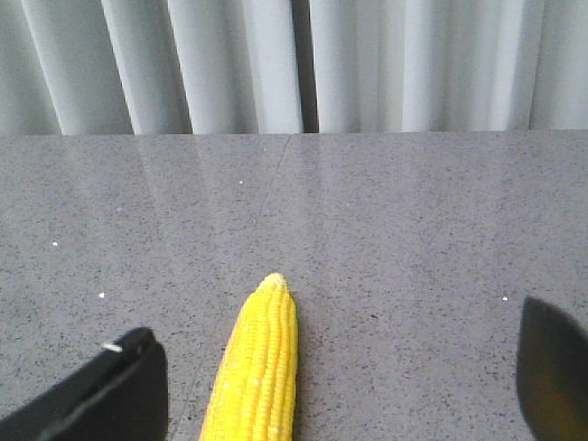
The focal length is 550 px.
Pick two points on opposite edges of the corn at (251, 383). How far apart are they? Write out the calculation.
Real size: about 4.8 cm
Edge pixels: (215, 381), (295, 387)
Apparent size = sqrt((295 - 215)^2 + (387 - 381)^2) = 80 px
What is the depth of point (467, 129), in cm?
75.1
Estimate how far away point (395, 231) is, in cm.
53.9
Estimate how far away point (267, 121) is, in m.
0.76
